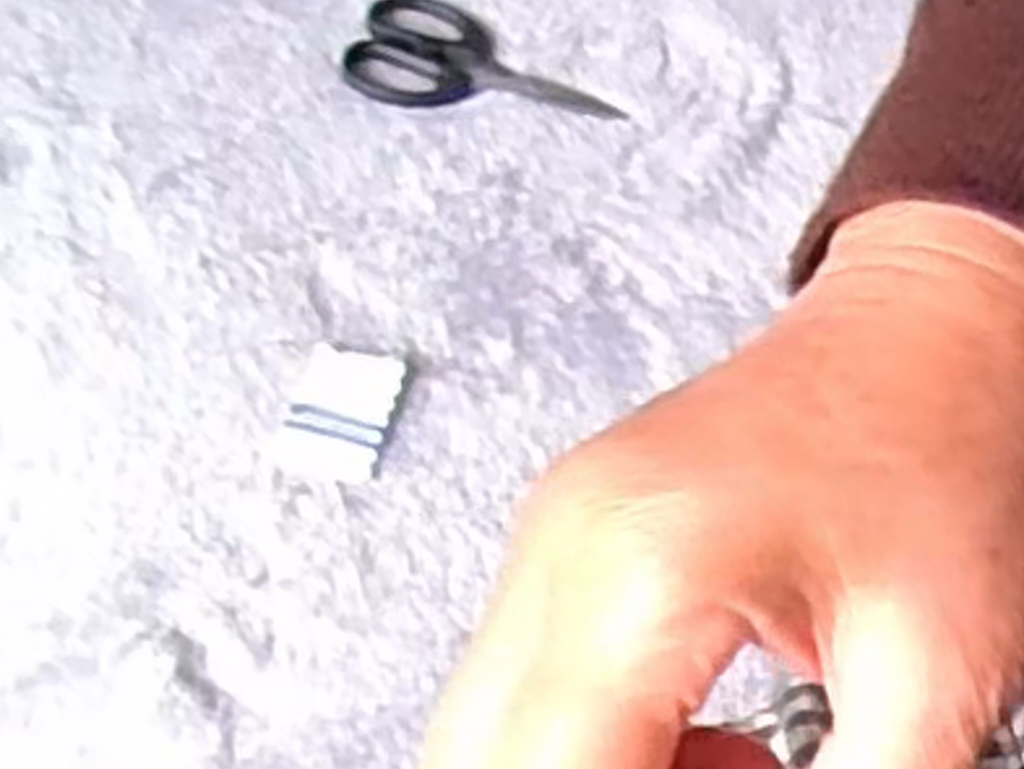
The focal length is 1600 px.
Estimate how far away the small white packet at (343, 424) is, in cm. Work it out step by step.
Opposite edges: (363, 351), (313, 481)
Actual size ≈ 4.8 cm
Size in the image = √((363 − 313)² + (481 − 351)²) = 139 px
Depth = focal length × actual size ÷ size in the image = 1600 × 4.8 ÷ 139 = 55.3 cm
